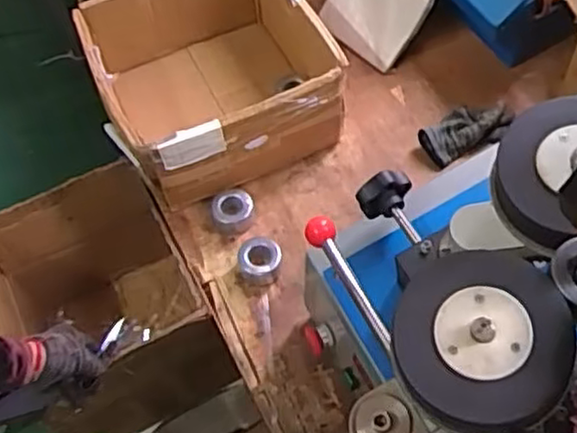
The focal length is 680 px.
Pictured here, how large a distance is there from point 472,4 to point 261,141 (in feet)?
1.338

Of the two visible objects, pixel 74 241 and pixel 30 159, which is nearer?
pixel 74 241

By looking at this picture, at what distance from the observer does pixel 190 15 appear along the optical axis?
115.1 cm

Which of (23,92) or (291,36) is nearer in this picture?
(291,36)

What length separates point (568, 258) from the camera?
0.516m

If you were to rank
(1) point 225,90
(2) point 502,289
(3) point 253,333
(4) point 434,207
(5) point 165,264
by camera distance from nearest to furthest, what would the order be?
(2) point 502,289 < (4) point 434,207 < (3) point 253,333 < (1) point 225,90 < (5) point 165,264

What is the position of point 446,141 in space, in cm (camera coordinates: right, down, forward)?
(25.1, -11.9, 106.9)

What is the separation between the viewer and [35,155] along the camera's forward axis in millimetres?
2073

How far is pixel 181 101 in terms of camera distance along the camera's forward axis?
1.180 metres

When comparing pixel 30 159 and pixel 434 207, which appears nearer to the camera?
pixel 434 207

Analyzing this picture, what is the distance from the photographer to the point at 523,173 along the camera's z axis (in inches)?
21.46

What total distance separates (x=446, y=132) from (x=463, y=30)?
22.3cm

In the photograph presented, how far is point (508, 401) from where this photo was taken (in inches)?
18.72

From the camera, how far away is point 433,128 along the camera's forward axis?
106.7 cm

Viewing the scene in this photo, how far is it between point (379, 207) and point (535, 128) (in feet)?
0.748

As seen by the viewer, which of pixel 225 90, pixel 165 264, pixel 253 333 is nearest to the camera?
pixel 253 333

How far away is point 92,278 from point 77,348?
1.867ft

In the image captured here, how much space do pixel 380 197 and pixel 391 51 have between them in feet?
1.624

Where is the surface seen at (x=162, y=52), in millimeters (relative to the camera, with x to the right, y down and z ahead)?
(-218, -285, 1187)

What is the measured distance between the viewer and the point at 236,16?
46.71 inches

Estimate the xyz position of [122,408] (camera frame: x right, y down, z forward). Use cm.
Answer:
(-26.9, 31.2, 111.8)

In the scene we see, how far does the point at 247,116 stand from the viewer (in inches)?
36.95

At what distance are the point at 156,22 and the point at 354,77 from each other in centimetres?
34.3
